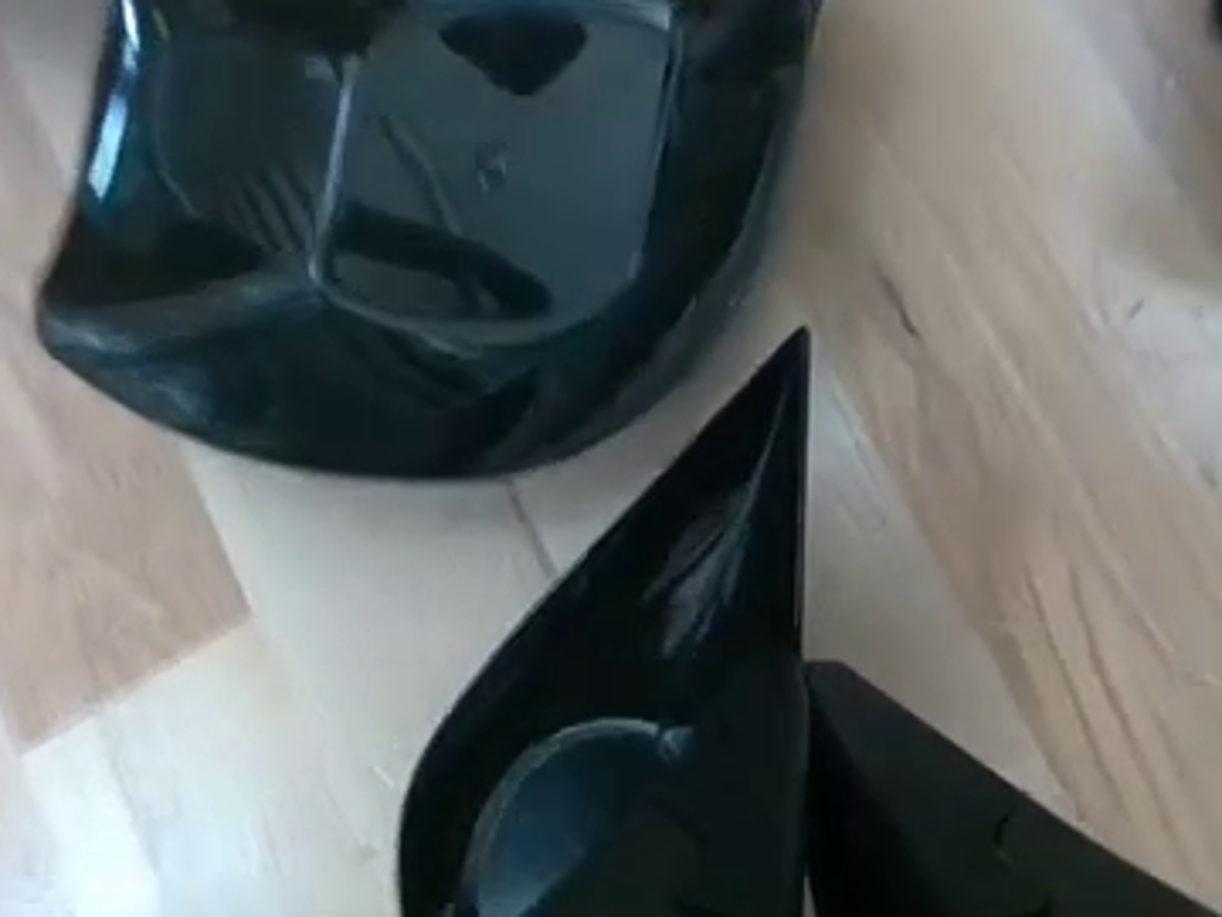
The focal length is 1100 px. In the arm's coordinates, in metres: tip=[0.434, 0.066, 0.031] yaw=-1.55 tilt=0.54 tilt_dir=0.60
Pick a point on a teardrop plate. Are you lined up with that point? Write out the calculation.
Teardrop plate: pixel (667, 626)
Going straight down, the gripper lands at: (846, 685)
Gap right in the image: about -0.017 m
Gap up in the image: about 0.007 m
Image right, in the arm's axes = (cos(yaw), sin(yaw)) = (cos(-1.55), sin(-1.55)) = (0.021, -1.000)
Image up, in the arm's axes = (-sin(yaw), cos(yaw)) = (1.000, 0.021)
Move = gap right * image right + gap up * image up = -0.017 * (0.021, -1.000) + 0.007 * (1.000, 0.021) = (0.007, 0.017) m
New position = tip + move = (0.434, 0.066) + (0.007, 0.017) = (0.441, 0.083) m
Length of the move = sqrt(0.007^2 + 0.017^2) = 0.018 m
Lined up (within 0.02 m)? 0.018 < 0.02, so yes
